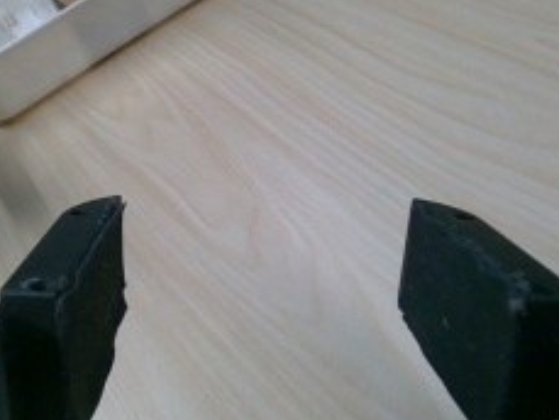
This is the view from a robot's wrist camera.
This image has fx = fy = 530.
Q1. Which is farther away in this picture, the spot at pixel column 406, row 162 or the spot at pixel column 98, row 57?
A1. spot at pixel column 98, row 57

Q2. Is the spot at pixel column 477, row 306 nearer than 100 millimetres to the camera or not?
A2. yep

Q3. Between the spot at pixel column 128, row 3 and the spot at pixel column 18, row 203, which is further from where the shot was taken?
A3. spot at pixel column 128, row 3

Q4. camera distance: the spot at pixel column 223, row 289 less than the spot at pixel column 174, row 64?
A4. yep

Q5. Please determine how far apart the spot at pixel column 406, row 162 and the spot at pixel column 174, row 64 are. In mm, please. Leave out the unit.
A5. 171

